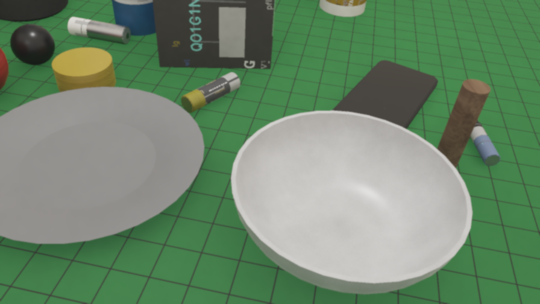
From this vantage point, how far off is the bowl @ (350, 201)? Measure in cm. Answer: 37.3
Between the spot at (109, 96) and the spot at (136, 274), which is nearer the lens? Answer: spot at (136, 274)
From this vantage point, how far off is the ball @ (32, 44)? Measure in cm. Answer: 47.6
